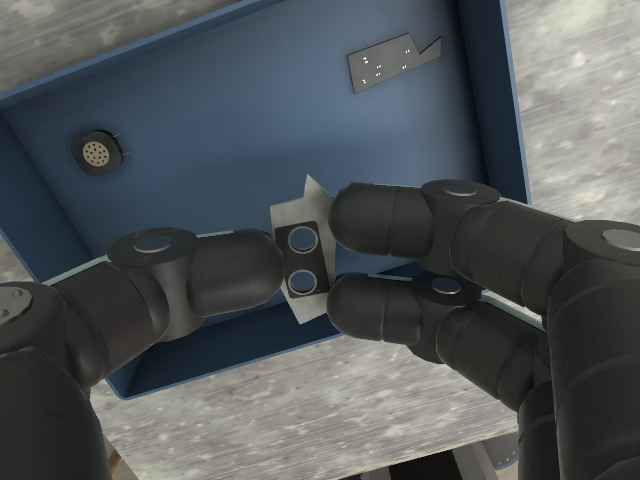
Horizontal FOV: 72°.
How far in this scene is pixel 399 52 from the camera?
175 mm

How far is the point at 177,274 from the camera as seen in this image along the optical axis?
11.4 centimetres

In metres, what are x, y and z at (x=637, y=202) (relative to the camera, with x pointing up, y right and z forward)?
(0.018, 0.153, 0.212)

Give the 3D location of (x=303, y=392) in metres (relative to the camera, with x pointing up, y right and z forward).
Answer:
(-0.088, -0.009, 0.253)

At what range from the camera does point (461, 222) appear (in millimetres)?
111

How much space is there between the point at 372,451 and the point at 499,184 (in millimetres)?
184

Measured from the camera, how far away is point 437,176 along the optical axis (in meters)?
0.200

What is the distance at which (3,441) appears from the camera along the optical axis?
0.197ft

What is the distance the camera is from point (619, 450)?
1.96 inches

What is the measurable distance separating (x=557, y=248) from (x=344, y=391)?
0.185 meters

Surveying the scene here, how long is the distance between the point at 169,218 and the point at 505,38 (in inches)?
6.02

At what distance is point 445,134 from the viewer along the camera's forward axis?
0.192 meters

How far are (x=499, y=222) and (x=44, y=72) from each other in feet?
0.590

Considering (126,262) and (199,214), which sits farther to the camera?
(199,214)

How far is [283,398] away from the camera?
9.99 inches

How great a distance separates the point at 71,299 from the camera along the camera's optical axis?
9.7 centimetres

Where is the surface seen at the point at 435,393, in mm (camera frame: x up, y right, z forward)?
(-90, 68, 258)

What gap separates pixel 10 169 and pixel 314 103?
0.408 feet

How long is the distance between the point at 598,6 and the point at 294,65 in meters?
0.123

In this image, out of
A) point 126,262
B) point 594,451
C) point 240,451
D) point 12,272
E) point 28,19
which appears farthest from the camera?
point 240,451

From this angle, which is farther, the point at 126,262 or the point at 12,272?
the point at 12,272

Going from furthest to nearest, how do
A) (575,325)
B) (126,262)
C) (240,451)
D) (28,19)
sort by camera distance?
(240,451)
(28,19)
(126,262)
(575,325)
